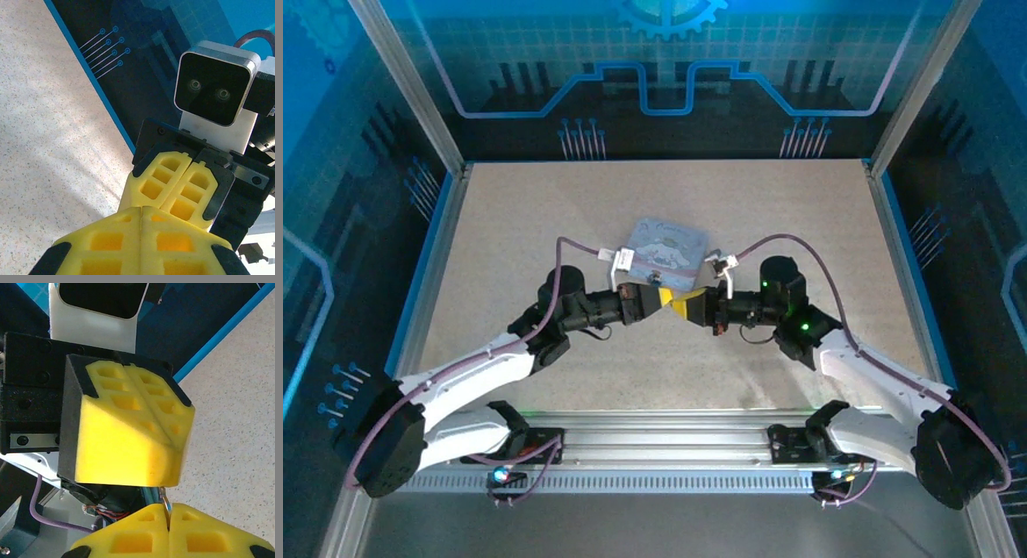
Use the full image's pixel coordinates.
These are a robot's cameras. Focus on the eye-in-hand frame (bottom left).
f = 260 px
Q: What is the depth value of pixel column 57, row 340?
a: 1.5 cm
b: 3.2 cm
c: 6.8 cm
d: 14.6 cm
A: d
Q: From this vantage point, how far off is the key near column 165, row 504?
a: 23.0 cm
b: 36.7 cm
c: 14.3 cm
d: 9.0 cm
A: d
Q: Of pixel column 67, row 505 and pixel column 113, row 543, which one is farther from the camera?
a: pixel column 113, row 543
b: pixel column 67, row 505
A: b
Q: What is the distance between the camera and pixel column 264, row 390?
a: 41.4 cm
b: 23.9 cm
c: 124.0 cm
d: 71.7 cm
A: a
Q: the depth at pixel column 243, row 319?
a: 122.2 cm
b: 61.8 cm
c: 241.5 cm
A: b
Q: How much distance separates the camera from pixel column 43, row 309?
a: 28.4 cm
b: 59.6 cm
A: b
